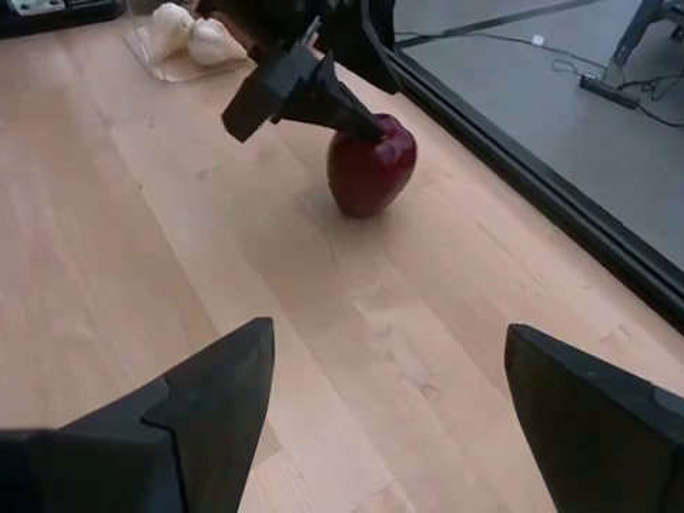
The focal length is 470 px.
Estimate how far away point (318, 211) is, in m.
0.399
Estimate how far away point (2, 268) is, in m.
0.334
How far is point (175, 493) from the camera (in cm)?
5.9
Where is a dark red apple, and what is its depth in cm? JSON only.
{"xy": [369, 164], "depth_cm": 34.5}
